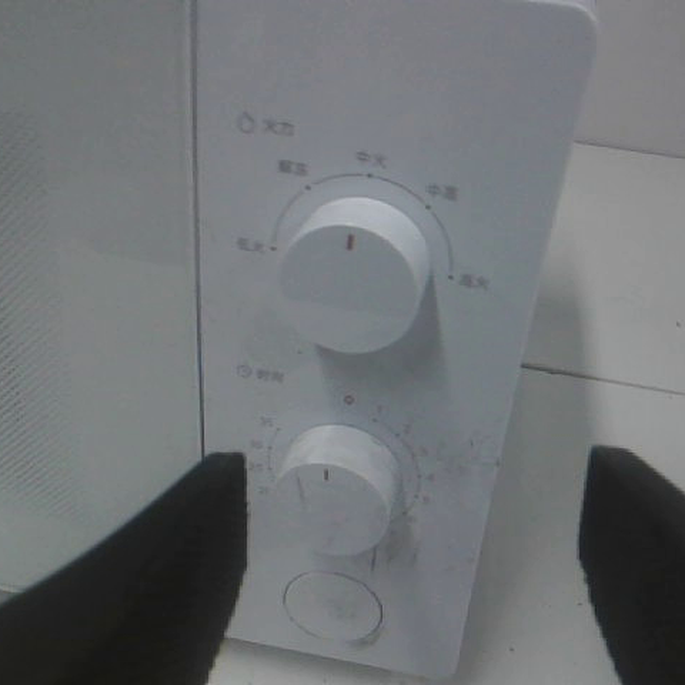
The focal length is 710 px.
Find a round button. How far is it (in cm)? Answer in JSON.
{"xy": [331, 607], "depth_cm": 25.4}
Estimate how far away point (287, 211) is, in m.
0.185
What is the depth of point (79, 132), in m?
0.184
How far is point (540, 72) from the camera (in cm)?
16.0
